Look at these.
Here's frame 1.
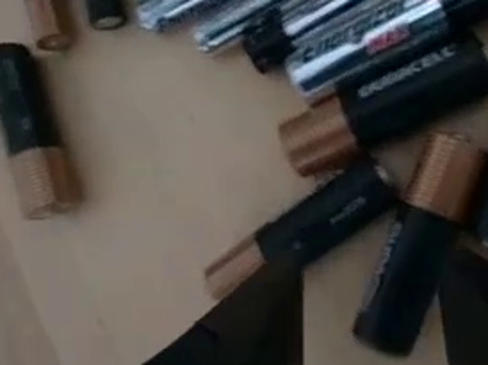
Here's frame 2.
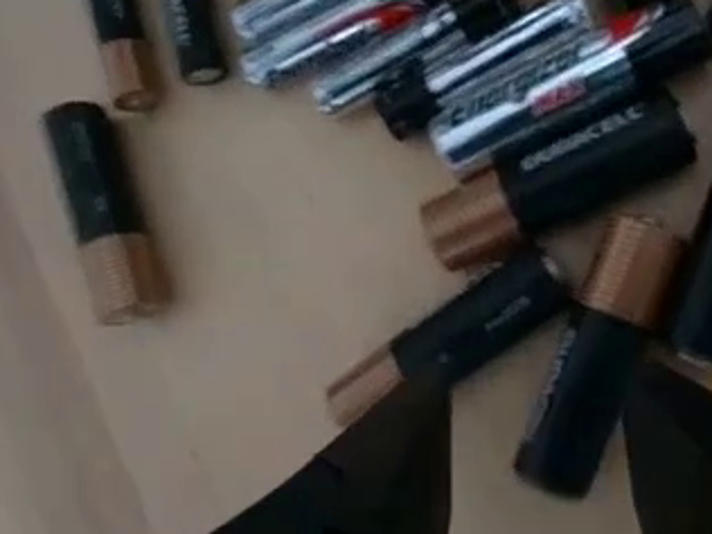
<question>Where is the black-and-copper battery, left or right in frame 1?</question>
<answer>left</answer>
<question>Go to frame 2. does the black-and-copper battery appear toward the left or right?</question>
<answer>left</answer>
